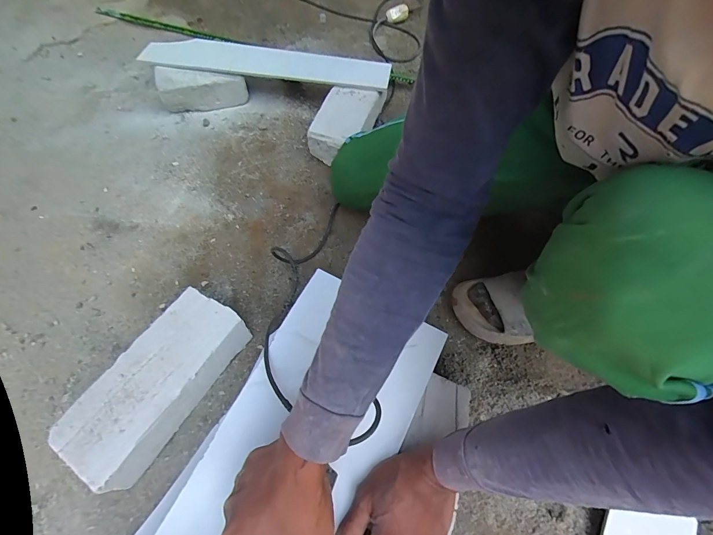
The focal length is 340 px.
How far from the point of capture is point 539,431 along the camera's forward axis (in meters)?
0.294

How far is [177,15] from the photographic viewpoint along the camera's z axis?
114.3 cm

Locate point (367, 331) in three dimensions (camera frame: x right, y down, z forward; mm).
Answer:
(9, 54, 286)

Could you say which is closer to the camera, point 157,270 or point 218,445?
point 218,445

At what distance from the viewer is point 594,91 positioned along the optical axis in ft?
0.715

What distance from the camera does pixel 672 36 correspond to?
0.157 metres

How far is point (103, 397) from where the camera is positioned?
1.483 feet

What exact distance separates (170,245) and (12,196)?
0.401m

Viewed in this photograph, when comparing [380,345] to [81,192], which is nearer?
[380,345]

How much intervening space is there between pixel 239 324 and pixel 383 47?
1008 mm

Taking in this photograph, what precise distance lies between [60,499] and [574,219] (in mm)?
698

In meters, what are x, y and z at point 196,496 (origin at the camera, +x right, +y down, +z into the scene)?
(-0.184, 0.265, 0.387)

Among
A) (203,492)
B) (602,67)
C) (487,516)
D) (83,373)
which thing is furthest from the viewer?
(83,373)

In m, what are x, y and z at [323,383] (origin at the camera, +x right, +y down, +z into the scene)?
(-0.028, 0.100, 0.289)

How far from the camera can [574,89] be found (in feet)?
0.725

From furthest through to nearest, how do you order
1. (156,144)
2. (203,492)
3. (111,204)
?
(156,144), (111,204), (203,492)

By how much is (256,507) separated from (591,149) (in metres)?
0.398

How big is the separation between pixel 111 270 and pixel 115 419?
1.020 ft

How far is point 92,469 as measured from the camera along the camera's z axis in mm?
410

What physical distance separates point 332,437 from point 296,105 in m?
0.869

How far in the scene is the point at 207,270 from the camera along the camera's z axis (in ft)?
2.067

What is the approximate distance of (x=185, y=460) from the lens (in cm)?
48.3

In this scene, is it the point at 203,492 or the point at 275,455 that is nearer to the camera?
the point at 275,455
